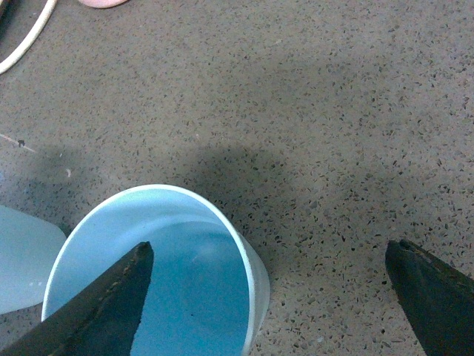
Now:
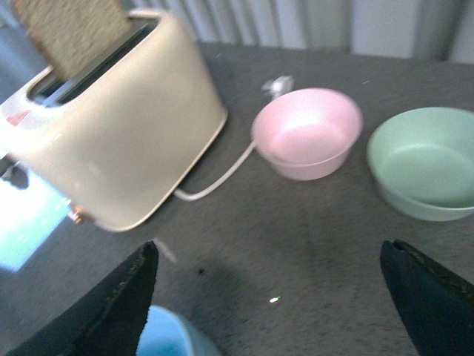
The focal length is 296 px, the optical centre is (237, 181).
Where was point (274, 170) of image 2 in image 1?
[88, 10]
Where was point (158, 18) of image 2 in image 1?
out of view
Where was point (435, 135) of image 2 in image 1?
out of view
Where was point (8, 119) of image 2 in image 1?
out of view
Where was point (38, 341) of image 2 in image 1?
on the gripper
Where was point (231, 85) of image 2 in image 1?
out of view
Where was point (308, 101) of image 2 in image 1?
out of view
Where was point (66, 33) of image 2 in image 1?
out of view
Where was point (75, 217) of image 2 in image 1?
out of view
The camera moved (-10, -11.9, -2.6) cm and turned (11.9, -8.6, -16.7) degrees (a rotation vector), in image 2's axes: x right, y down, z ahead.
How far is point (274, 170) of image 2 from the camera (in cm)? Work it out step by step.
Same point in image 1: (88, 10)
Lens distortion: small
Without the rotation = (88, 10) rotated by (-11.9, 8.6, 16.7) degrees = (189, 66)
Disparity in y = 66 - 170 = -104 px
Pixels from centre = 66 - 181 = -115 px
Depth = (focal length * move down - pixels from centre * move ahead) / disparity = (296 * (-11.9) - (-115) * (-2.6)) / (-104) = (-3522.4 - 299) / (-104) = -3821.4 / (-104) = 36.7 cm
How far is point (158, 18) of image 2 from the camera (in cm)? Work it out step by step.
Same point in image 1: out of view, so can't triangulate
Depth: about 31.4 cm
